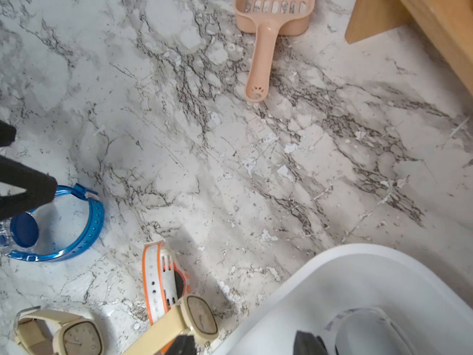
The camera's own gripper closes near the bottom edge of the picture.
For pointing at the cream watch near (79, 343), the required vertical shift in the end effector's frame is down.
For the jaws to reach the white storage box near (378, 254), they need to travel 7.8 centimeters to the right, 0.6 centimeters up and 5.0 centimeters forward.
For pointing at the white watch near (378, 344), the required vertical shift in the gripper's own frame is down.
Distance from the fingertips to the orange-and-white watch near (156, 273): 9.5 centimeters.
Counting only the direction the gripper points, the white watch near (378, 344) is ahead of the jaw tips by 5.4 centimeters.
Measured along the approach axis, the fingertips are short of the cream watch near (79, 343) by 5.7 centimeters.
